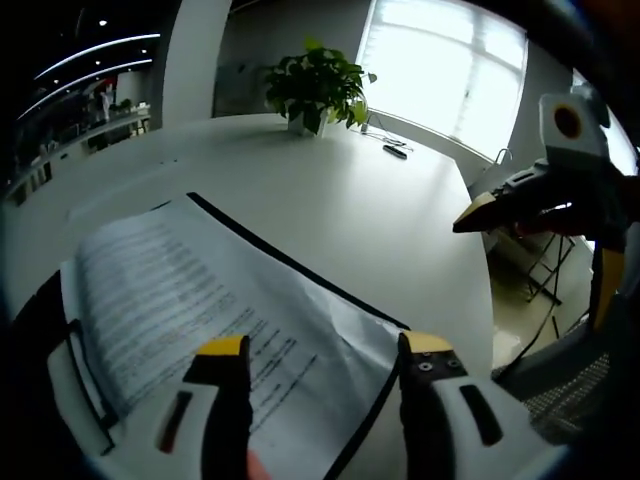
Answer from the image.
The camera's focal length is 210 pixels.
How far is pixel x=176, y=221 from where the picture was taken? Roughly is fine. 20 cm.
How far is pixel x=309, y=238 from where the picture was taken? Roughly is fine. 23 cm.
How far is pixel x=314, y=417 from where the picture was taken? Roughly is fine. 9 cm.
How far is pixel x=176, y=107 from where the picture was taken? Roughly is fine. 168 cm.
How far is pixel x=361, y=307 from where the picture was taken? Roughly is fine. 17 cm.
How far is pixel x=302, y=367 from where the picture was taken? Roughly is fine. 11 cm.
